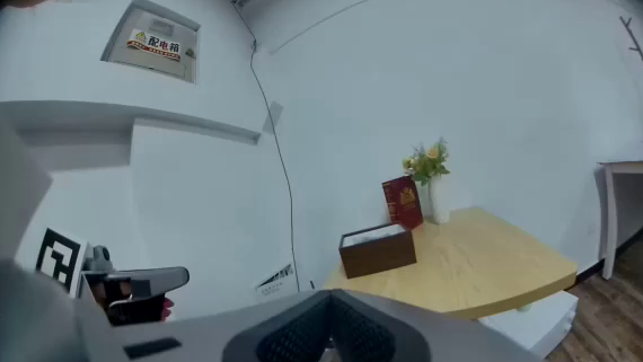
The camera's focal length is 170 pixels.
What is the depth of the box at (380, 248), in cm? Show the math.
Physical span: about 19.7 cm
Edge pixels: (340, 257), (412, 241)
Span in the image = sqrt((412 - 340)^2 + (257 - 241)^2) = 74 px
Depth = focal length * physical span / span in the image = 170 * 19.7 / 74 = 45.3 cm
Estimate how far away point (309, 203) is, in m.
0.993
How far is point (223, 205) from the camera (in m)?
0.713
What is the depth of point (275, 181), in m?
1.049
